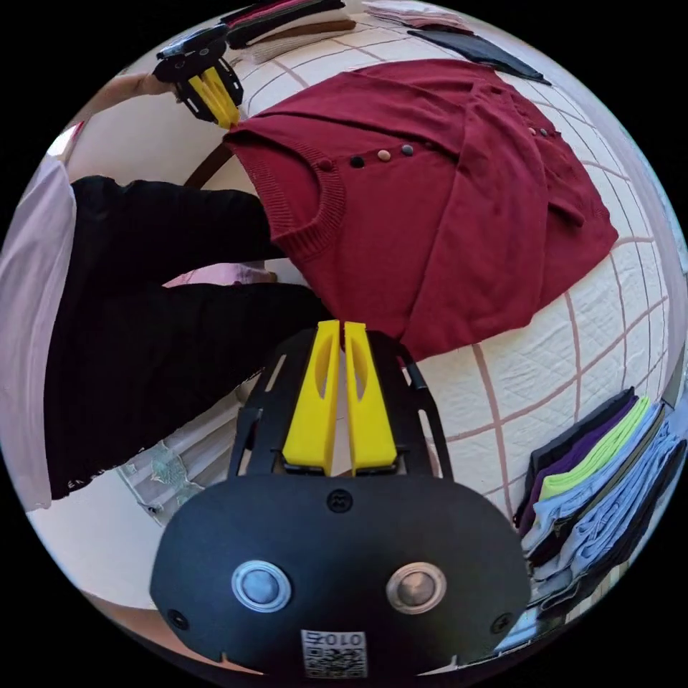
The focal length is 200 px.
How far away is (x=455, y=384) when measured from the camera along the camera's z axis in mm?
255

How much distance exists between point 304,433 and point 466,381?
0.854 ft

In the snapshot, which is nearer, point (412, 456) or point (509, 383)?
point (412, 456)

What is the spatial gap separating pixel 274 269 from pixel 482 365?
0.900 m

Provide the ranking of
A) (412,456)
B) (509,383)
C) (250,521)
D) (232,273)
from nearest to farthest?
1. (250,521)
2. (412,456)
3. (509,383)
4. (232,273)

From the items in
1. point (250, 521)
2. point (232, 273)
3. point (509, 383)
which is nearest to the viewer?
point (250, 521)

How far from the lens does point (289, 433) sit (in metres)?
0.067

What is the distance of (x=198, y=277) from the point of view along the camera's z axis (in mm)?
556

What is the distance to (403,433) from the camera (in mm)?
68

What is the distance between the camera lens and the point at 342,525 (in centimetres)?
4.0

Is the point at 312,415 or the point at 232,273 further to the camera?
the point at 232,273

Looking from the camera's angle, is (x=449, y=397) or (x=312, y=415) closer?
(x=312, y=415)

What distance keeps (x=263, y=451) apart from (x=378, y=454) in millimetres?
40

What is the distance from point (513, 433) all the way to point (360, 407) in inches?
13.17

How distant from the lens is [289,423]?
70mm

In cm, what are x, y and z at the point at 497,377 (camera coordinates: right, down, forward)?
(21.6, 3.8, 23.3)

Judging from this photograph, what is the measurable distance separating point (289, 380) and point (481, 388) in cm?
27.4

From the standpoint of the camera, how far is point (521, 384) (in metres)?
0.223

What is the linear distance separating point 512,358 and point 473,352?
0.205 feet

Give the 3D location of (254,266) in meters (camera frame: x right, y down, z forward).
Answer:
(-0.284, -0.267, 0.565)

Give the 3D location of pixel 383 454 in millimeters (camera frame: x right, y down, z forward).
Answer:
(13, 35, 62)

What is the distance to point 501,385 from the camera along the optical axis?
0.765ft

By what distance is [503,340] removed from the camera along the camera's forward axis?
220 millimetres
